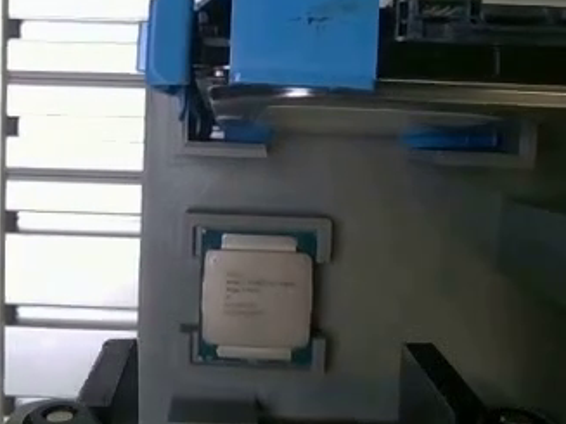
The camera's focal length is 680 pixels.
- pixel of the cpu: (257, 295)
